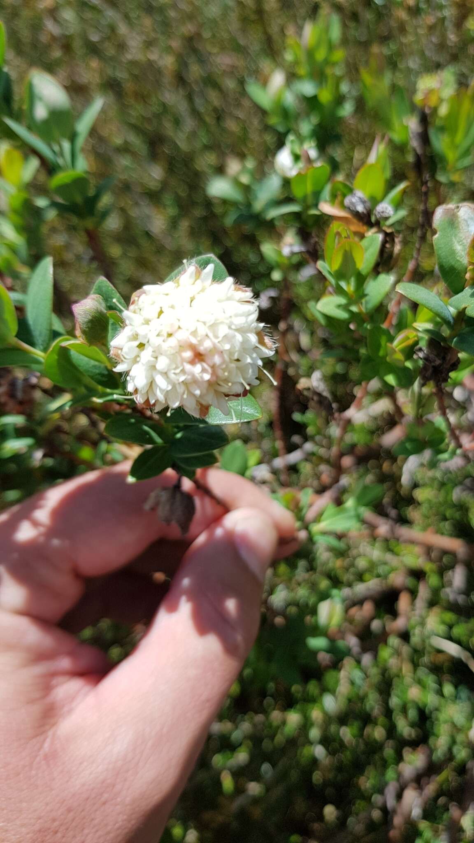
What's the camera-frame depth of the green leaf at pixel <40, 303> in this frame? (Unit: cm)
The green leaf at pixel <40, 303> sits about 21.2 cm away.
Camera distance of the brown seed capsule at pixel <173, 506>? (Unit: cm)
The depth is 22.1 cm.
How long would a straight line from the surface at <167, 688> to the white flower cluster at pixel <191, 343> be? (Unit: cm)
Roughly 10.6 cm.
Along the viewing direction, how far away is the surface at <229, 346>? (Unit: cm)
It's about 17.6 cm away.
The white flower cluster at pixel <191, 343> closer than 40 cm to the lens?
yes
